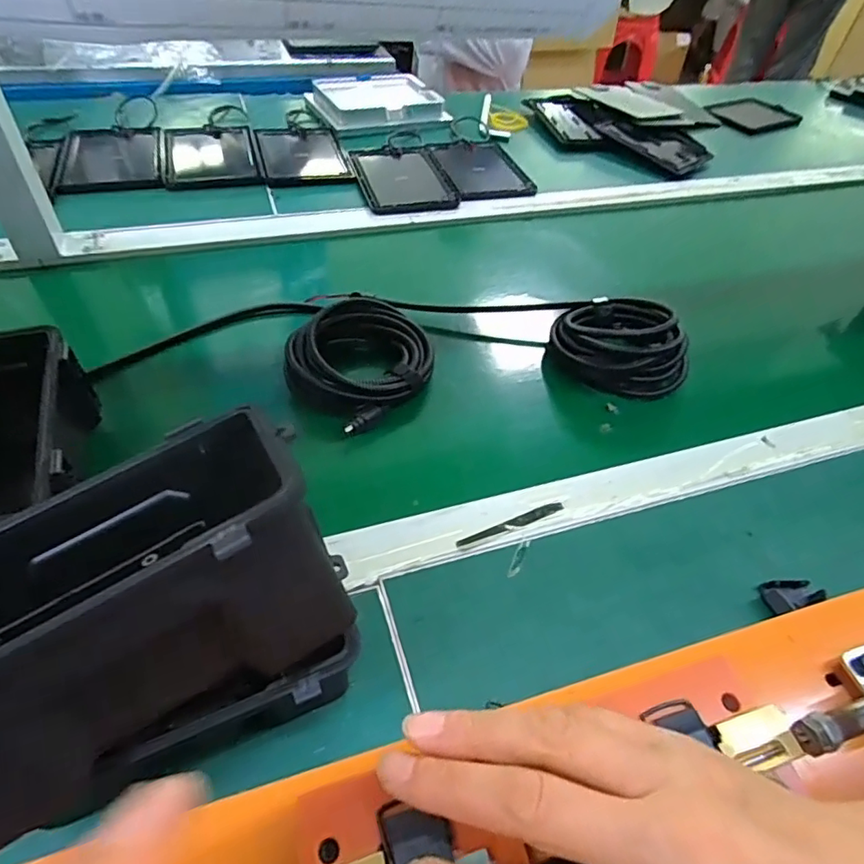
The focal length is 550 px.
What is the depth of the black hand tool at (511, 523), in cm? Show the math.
Edges: (457, 547), (562, 503)
Physical size parallel to the image plane: about 8.5 cm
Size in pixels = sqrt((562 - 457)^2 + (547 - 503)^2) = 114 px
Depth = focal length * physical size / size in pixels = 550 * 8.5 / 114 = 41.0 cm
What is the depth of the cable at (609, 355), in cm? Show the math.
Edges: (547, 348), (687, 348)
Physical size parallel to the image plane: about 13.4 cm
Size in pixels = 687 - 547 = 140 px
Depth = focal length * physical size / size in pixels = 550 * 13.4 / 140 = 52.6 cm
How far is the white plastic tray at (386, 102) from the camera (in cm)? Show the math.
Edges: (313, 107), (443, 97)
Physical size parallel to the image plane: about 20.4 cm
Size in pixels = sqrt((443 - 313)^2 + (107 - 97)^2) = 130 px
Depth = focal length * physical size / size in pixels = 550 * 20.4 / 130 = 86.3 cm
